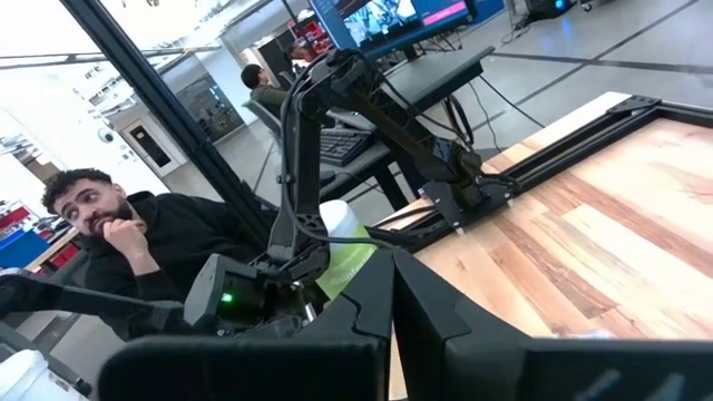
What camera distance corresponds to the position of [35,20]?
129.52 inches

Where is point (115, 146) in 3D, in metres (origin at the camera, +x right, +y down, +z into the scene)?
(-2.544, -0.583, 3.783)

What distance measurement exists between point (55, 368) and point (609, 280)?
11.492 feet

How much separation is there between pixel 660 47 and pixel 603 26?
3.353 feet

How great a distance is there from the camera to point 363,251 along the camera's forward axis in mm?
532

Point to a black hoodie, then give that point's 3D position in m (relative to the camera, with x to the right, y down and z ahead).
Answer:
[192,232], at (-0.550, 0.101, 1.204)

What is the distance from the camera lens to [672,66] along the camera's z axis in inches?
91.89

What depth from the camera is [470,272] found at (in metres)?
0.598

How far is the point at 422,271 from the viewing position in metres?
0.088

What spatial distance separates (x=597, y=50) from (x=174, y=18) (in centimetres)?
460.6

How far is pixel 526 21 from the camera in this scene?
479.2 centimetres

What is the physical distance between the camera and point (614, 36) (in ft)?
10.257

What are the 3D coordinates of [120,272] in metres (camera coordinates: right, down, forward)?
(-0.696, 0.208, 1.060)

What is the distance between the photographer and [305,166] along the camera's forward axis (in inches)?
17.44

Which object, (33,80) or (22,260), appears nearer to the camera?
(22,260)

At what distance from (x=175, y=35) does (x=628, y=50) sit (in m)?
4.779

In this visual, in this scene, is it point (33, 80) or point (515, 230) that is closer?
point (515, 230)
